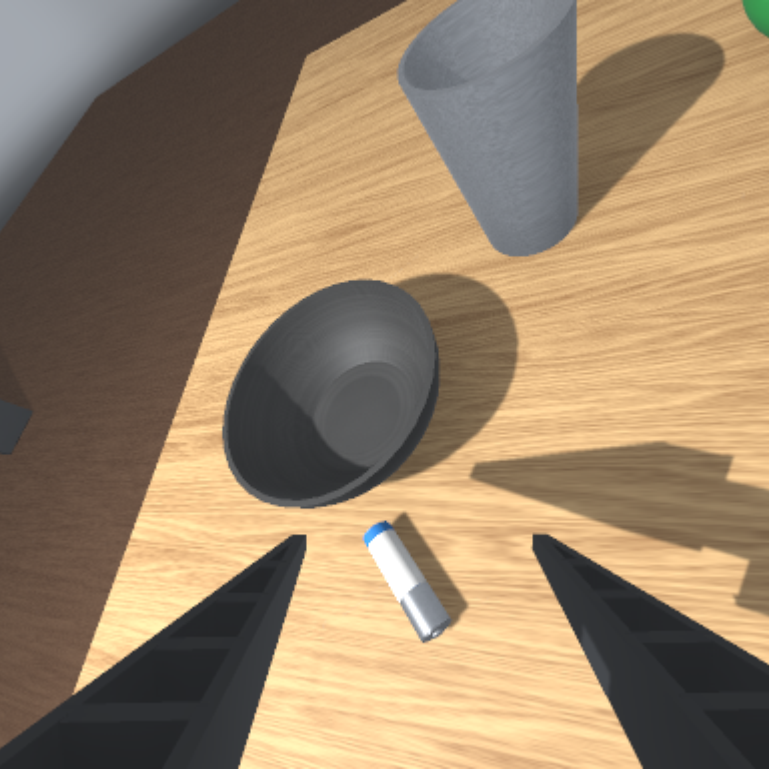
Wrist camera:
**Question:** If we only count the gripper's forward direction, how far is the bowl near 333,395 from the fingertips in cm? Use a full sentence.
**Answer:** The gripper's remaining advance to be level with the bowl near 333,395 is 11.8 centimeters.

**Question:** aligned with the bowl near 333,395 within 4 centimeters? Yes or no?
**Answer:** no

**Question:** Moving forward 2 centimeters along where it's aimed, does the hand stay short of the cup? Yes or no?
**Answer:** yes

**Question:** Does the ray from the fingers go within 5 centimeters of the battery? Yes or no?
**Answer:** yes

**Question:** Quick sanity check: is point 645,157 closer than 20 centimeters to the end effector tips? Yes or no?
**Answer:** no

**Question:** Is the gripper going to be short of the battery even after moving 6.1 centimeters in the direction it points? Yes or no?
**Answer:** no

